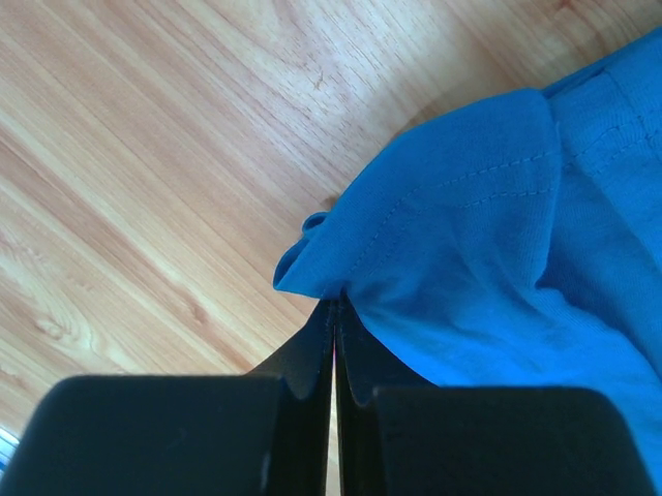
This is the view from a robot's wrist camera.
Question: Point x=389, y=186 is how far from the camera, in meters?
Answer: 0.120 meters.

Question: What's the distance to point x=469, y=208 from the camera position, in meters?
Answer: 0.119 meters.

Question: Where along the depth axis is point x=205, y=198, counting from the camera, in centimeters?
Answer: 14.3 centimeters.

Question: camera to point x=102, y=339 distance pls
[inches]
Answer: 8.1 inches.

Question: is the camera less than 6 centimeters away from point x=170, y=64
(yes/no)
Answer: No.

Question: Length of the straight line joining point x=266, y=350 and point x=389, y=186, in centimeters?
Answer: 9.8 centimeters.

